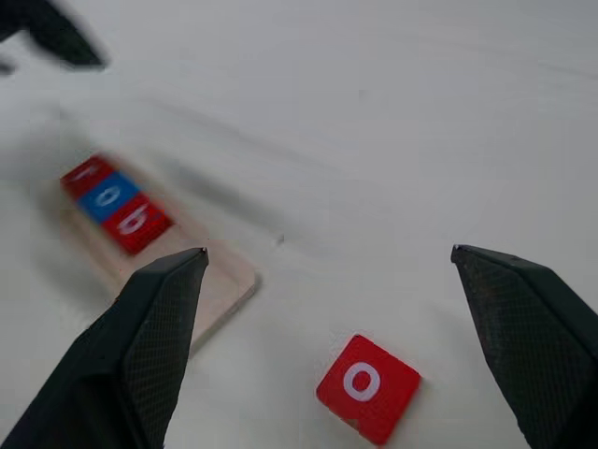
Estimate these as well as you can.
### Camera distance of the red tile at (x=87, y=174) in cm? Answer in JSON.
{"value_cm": 24.3}

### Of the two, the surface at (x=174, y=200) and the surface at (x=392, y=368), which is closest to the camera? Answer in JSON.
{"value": "surface at (x=392, y=368)"}

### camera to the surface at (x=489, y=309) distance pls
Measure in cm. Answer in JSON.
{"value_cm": 8.5}

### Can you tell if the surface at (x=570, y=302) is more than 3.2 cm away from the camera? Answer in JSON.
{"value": true}

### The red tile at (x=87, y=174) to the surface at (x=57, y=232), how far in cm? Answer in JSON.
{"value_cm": 4.5}

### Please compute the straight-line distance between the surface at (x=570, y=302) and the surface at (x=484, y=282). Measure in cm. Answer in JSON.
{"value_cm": 2.2}

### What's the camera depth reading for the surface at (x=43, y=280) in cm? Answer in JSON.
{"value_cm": 22.5}

